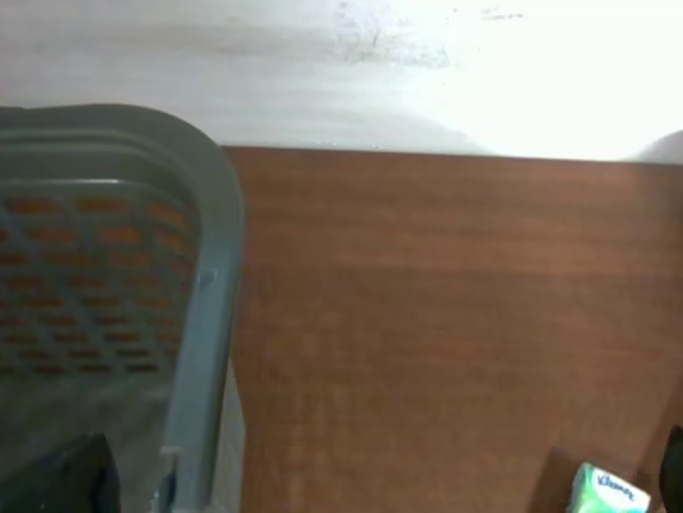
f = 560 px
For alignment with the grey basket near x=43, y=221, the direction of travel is left.
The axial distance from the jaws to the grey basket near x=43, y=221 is 190 mm.
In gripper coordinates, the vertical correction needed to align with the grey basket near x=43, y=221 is 32 mm down.
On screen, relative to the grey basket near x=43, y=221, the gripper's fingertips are lower.
